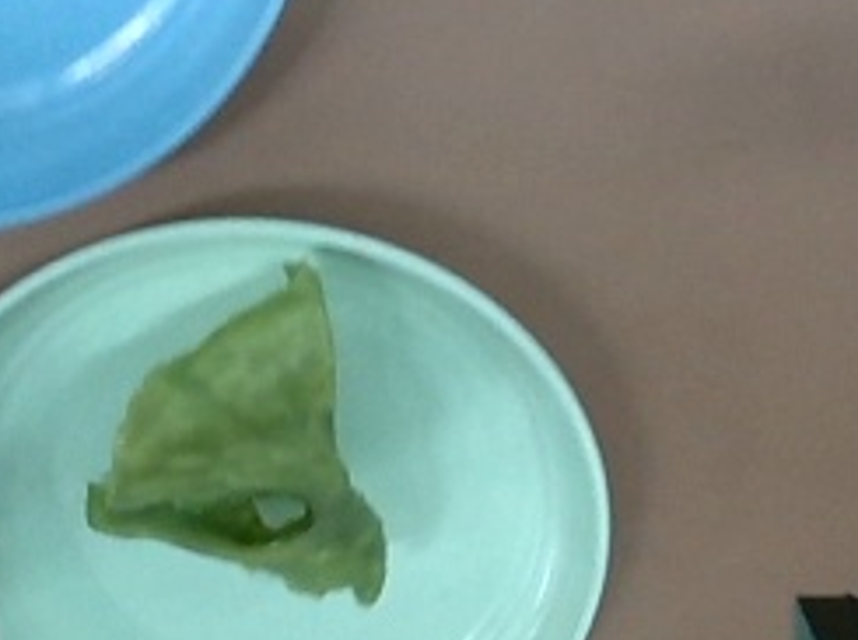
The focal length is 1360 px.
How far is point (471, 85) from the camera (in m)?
0.359
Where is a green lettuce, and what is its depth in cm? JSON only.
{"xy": [225, 470], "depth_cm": 32.2}
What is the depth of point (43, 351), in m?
0.365
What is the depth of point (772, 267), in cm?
38.2
